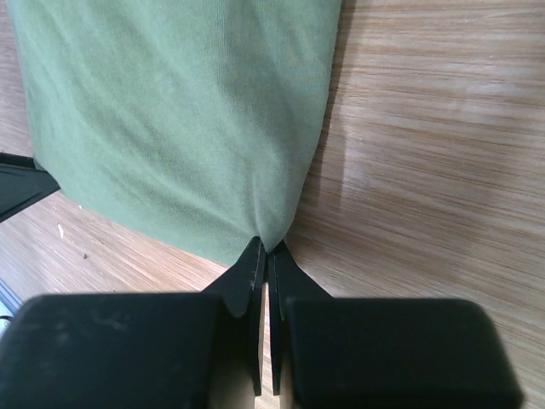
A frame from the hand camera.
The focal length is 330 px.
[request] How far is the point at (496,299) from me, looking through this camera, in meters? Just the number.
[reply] 0.104
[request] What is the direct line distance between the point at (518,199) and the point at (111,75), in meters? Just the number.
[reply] 0.186
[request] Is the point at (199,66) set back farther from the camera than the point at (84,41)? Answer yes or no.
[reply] No.
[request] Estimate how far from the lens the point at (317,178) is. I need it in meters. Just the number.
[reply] 0.130
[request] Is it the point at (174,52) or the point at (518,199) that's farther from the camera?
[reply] point at (174,52)
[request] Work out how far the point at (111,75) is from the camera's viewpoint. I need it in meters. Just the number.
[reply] 0.174
